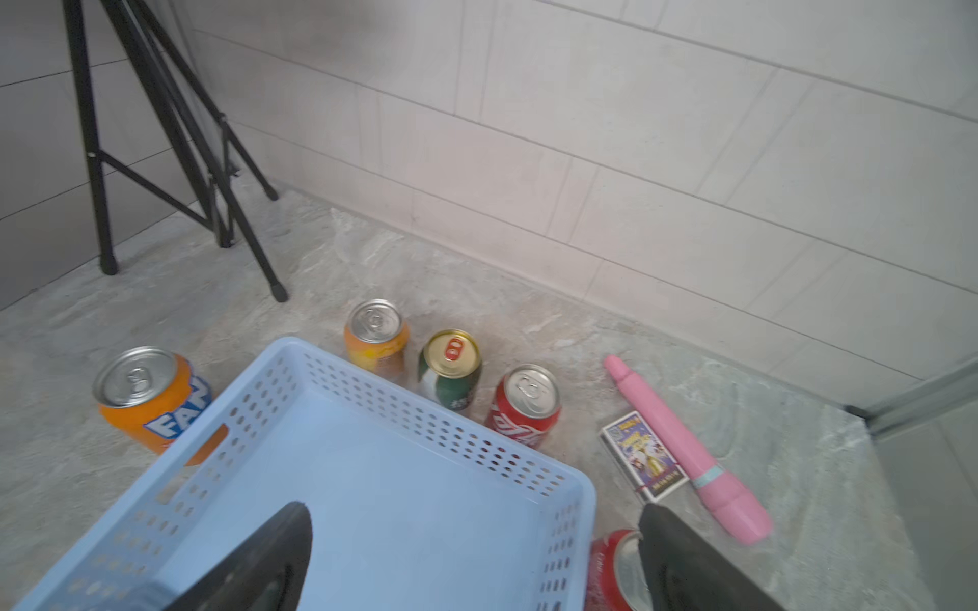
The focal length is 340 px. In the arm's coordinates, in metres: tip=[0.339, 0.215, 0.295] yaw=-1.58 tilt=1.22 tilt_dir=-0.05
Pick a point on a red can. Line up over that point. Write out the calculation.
Red can: pixel (524, 412)
Spot straight below the gripper: below the image
Error right in the image ~ 0.062 m
Error up in the image ~ 0.128 m
Image right, in the arm's axes = (cos(yaw), sin(yaw)) = (cos(-1.58), sin(-1.58)) = (-0.009, -1.000)
Image up, in the arm's axes = (-sin(yaw), cos(yaw)) = (1.000, -0.009)
Move = error right * image right + error up * image up = 0.062 * (-0.009, -1.000) + 0.128 * (1.000, -0.009) = (0.127, -0.063) m
Target = tip + move = (0.339, 0.215) + (0.127, -0.063) = (0.466, 0.152) m
Distance to move = sqrt(0.127**2 + (-0.063)**2) = 0.142 m
Lined up already (within 0.02 m)? 0.142 >= 0.02, so no
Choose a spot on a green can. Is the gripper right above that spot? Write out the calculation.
Green can: pixel (450, 359)
Spot straight below the gripper: below the image
Error right in the image ~ -0.009 m
Error up in the image ~ 0.173 m
Image right, in the arm's axes = (cos(yaw), sin(yaw)) = (cos(-1.58), sin(-1.58)) = (-0.009, -1.000)
Image up, in the arm's axes = (-sin(yaw), cos(yaw)) = (1.000, -0.009)
Move = error right * image right + error up * image up = -0.009 * (-0.009, -1.000) + 0.173 * (1.000, -0.009) = (0.173, 0.007) m
Target = tip + move = (0.339, 0.215) + (0.173, 0.007) = (0.512, 0.222) m
Distance to move = sqrt(0.173**2 + 0.007**2) = 0.173 m
Lined up (within 0.02 m)? 0.173 >= 0.02, so no
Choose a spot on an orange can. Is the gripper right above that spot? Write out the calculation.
Orange can: pixel (151, 395)
Spot straight below the gripper: below the image
Error right in the image ~ -0.240 m
Error up in the image ~ 0.114 m
Image right, in the arm's axes = (cos(yaw), sin(yaw)) = (cos(-1.58), sin(-1.58)) = (-0.009, -1.000)
Image up, in the arm's axes = (-sin(yaw), cos(yaw)) = (1.000, -0.009)
Move = error right * image right + error up * image up = -0.240 * (-0.009, -1.000) + 0.114 * (1.000, -0.009) = (0.116, 0.239) m
Target = tip + move = (0.339, 0.215) + (0.116, 0.239) = (0.455, 0.454) m
Distance to move = sqrt(0.116**2 + 0.239**2) = 0.266 m
Lined up (within 0.02 m)? 0.266 >= 0.02, so no
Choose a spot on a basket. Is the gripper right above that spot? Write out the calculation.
Basket: pixel (453, 520)
Spot straight below the gripper: below the image
Error right in the image ~ 0.008 m
Error up in the image ~ 0.073 m
Image right, in the arm's axes = (cos(yaw), sin(yaw)) = (cos(-1.58), sin(-1.58)) = (-0.009, -1.000)
Image up, in the arm's axes = (-sin(yaw), cos(yaw)) = (1.000, -0.009)
Move = error right * image right + error up * image up = 0.008 * (-0.009, -1.000) + 0.073 * (1.000, -0.009) = (0.073, -0.009) m
Target = tip + move = (0.339, 0.215) + (0.073, -0.009) = (0.412, 0.206) m
Distance to move = sqrt(0.073**2 + (-0.009)**2) = 0.074 m
Lined up (within 0.02 m)? 0.074 >= 0.02, so no
